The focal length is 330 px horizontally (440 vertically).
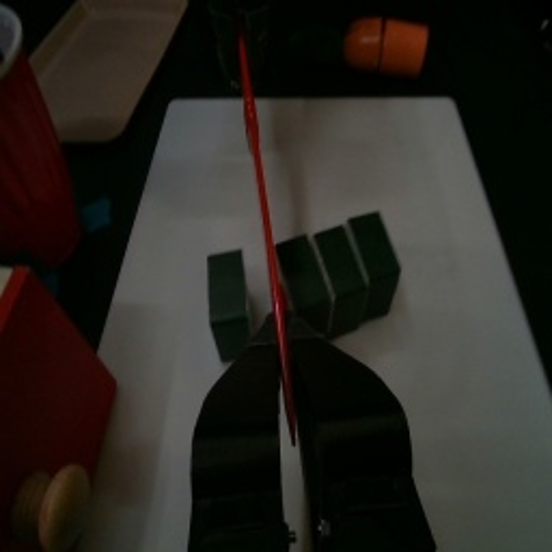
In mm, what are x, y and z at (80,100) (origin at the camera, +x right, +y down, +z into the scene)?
(-183, -127, 308)

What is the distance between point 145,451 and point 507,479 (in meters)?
0.18

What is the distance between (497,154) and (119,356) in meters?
0.29

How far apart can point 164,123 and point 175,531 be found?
0.24 meters

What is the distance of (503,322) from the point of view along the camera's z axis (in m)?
0.19

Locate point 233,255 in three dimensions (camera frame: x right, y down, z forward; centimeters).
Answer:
(-2.3, -1.0, 17.9)

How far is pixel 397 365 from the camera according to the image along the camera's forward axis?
183 mm

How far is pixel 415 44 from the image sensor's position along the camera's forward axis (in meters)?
0.28

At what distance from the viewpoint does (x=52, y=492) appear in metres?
0.12

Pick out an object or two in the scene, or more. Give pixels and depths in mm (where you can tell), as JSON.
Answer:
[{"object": "red cup", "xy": [31, 130], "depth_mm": 184}, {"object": "orange toy", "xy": [391, 39], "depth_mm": 278}, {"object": "red toy knife", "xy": [264, 205]}]

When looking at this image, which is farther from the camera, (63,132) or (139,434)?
(63,132)

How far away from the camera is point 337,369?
93mm

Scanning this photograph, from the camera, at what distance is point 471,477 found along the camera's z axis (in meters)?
0.16

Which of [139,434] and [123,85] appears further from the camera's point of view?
[123,85]

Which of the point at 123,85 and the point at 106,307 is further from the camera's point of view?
the point at 123,85

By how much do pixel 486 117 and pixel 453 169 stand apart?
0.06 meters

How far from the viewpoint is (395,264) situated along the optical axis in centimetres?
17.2

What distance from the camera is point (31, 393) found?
0.12 metres
